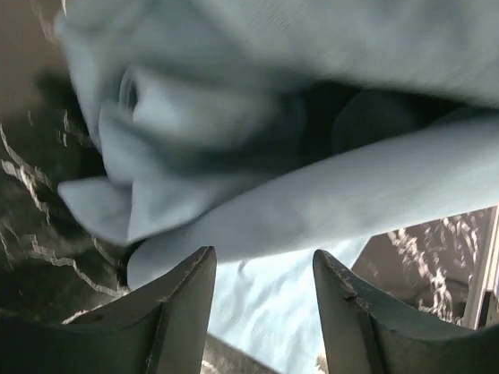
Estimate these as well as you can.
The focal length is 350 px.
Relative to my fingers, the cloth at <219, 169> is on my left.
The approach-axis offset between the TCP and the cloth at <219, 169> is 3.9 in.
